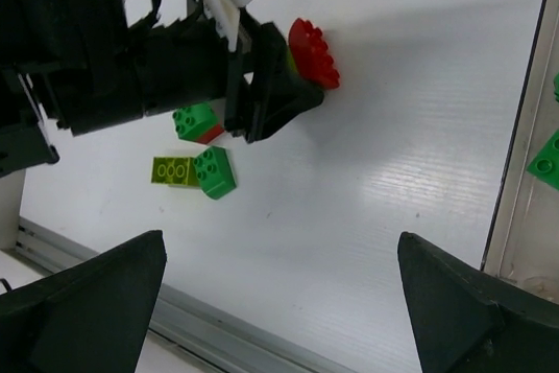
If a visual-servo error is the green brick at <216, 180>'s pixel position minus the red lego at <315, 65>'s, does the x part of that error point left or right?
left
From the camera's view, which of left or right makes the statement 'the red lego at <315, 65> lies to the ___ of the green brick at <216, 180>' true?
right
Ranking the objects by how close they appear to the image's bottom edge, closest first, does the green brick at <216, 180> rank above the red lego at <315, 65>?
yes
